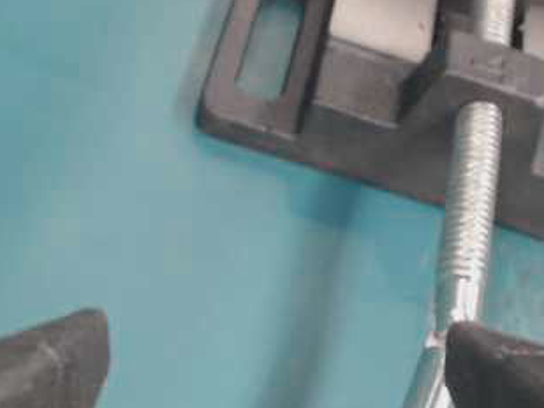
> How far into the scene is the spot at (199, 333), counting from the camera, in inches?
Approx. 12.1 in
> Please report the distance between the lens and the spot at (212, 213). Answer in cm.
Approx. 33.8 cm
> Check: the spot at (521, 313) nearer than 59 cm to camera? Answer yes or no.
Yes
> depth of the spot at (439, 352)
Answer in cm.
Approx. 27.2 cm
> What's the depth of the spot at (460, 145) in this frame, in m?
Approx. 0.328 m
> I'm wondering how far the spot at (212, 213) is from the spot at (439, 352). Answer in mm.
Approx. 95 mm
